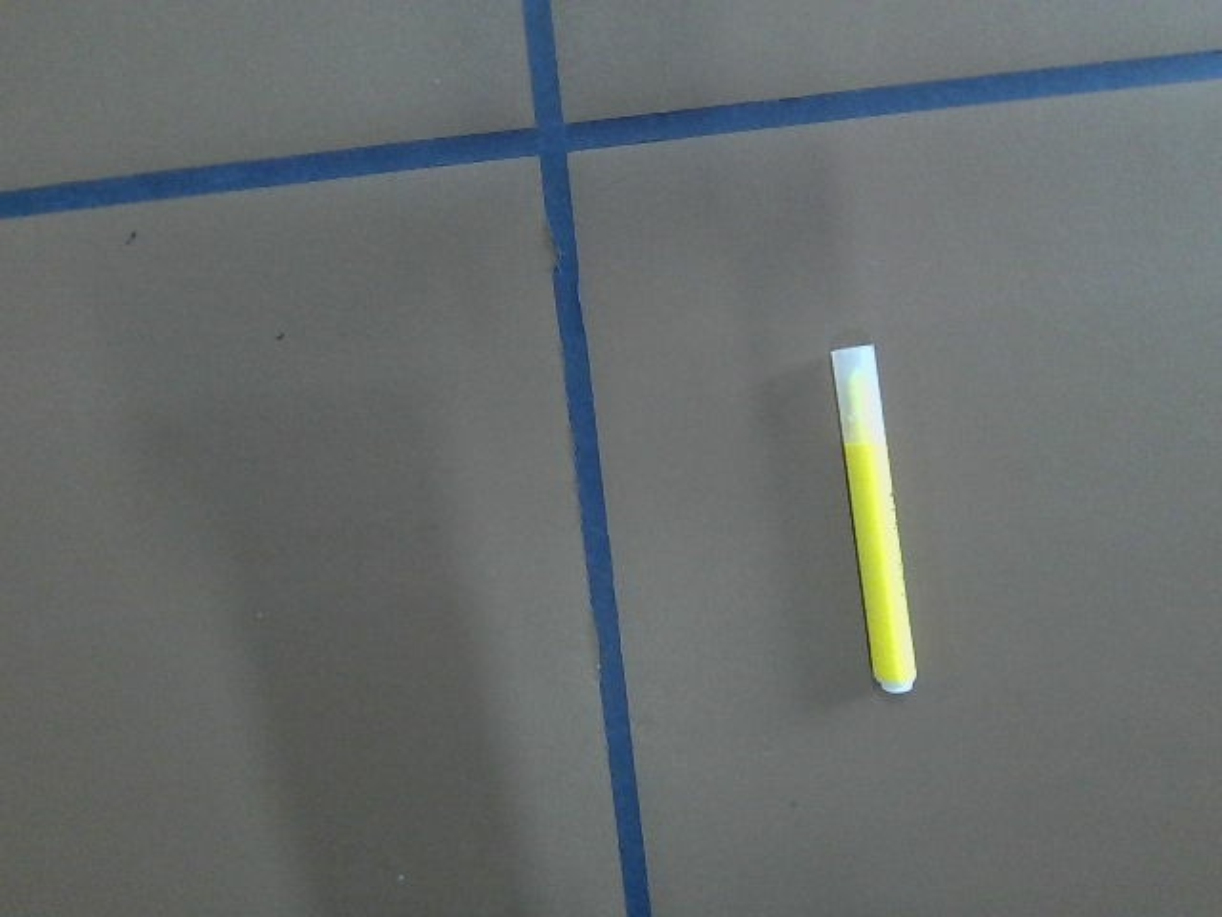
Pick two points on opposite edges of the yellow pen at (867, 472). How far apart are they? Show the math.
Physical size ≈ 13.4 cm
Edge pixels: (852, 348), (896, 693)
Apparent size = √((896 - 852)² + (693 - 348)²) = 348 px
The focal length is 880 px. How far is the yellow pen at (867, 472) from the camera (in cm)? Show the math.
Distance from the camera = focal length × physical size / apparent size = 880 × 13.4 / 348 = 33.9 cm
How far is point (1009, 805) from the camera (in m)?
0.35
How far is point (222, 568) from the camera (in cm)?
34.1
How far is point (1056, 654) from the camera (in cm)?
34.7
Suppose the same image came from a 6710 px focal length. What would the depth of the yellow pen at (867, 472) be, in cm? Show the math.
Distance from the camera = focal length × physical size / apparent size = 6710 × 13.4 / 348 = 258.4 cm
